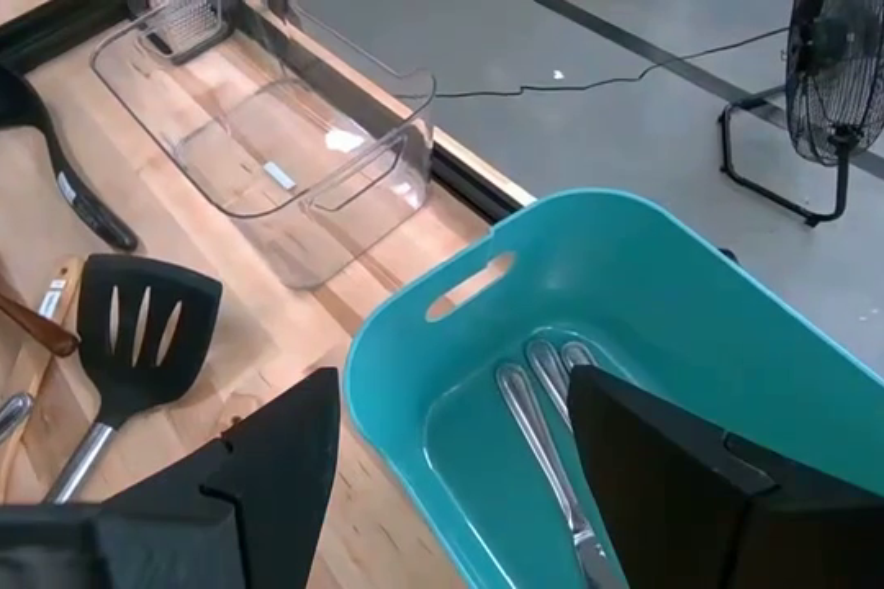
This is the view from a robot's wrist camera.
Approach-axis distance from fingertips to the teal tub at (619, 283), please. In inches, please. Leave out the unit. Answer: 8.0
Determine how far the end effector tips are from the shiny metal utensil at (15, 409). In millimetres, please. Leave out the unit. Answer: 403
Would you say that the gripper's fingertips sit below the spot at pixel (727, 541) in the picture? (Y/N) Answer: N.
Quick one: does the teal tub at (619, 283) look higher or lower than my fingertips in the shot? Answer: Higher.
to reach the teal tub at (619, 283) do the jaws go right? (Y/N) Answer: Y.
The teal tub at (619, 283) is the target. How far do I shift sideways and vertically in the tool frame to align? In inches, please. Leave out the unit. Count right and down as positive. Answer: [4.5, 1.9]
